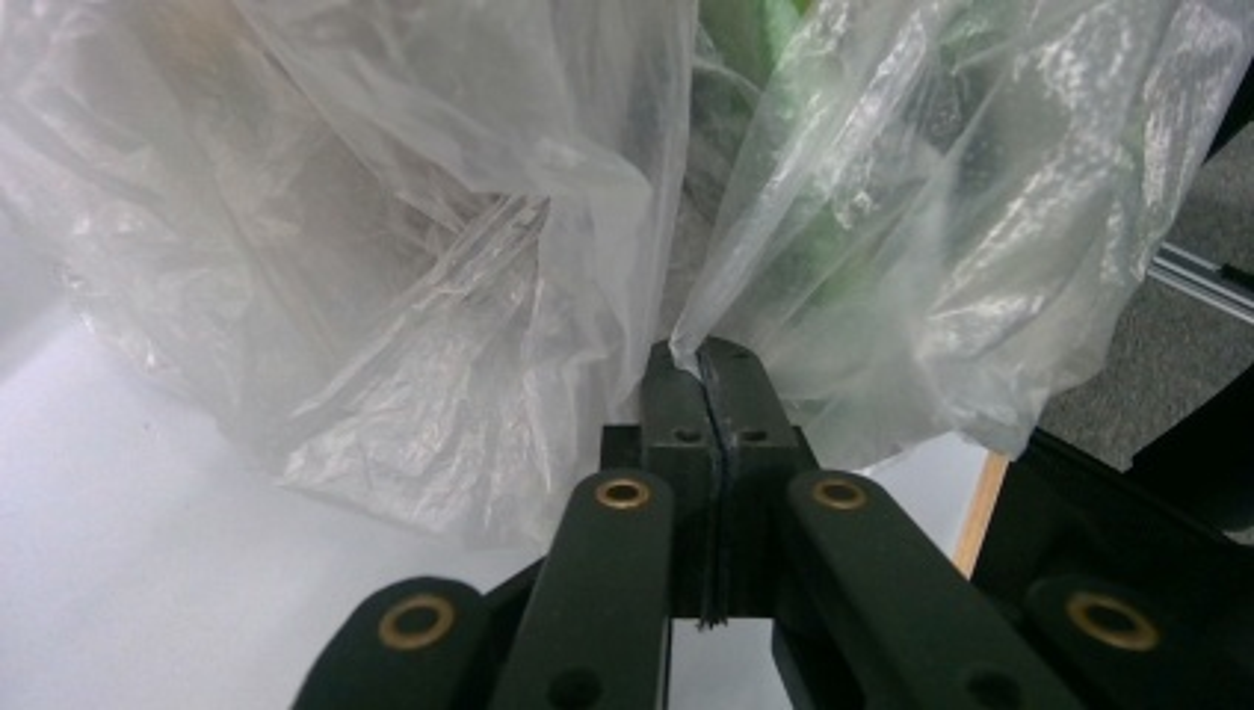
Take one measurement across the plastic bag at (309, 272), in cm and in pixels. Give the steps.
Actual size ≈ 9.6 cm
Opposite edges: (69, 272), (663, 272)
Apparent size = 663 − 69 = 594 px
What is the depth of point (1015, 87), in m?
0.099
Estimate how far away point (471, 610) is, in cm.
5.6
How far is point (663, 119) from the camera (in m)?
0.097
